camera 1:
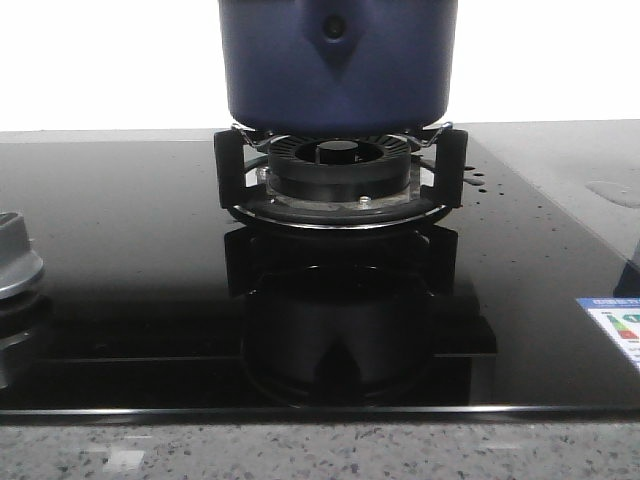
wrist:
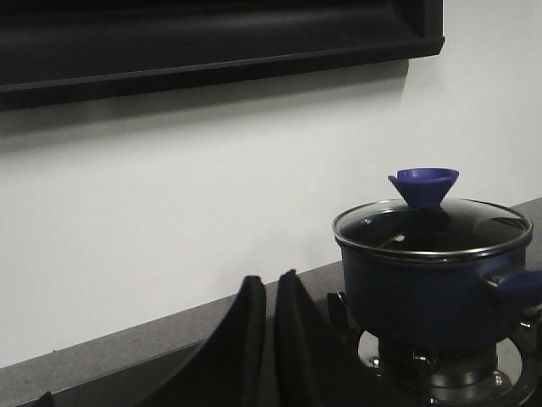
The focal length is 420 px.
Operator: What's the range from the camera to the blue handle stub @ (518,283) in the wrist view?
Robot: 276 millimetres.
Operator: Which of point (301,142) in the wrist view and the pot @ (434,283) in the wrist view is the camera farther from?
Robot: Point (301,142) in the wrist view.
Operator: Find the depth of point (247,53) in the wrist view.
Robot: 535 millimetres.
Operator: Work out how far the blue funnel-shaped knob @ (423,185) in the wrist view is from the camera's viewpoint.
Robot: 357 millimetres.
